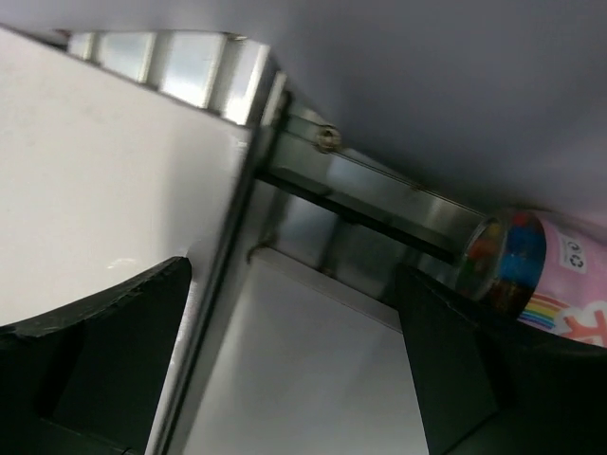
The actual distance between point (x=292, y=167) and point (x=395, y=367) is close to 91 mm.
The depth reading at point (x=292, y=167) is 160 mm.
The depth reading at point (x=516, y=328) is 83 mm.
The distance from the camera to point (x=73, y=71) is 150 mm.
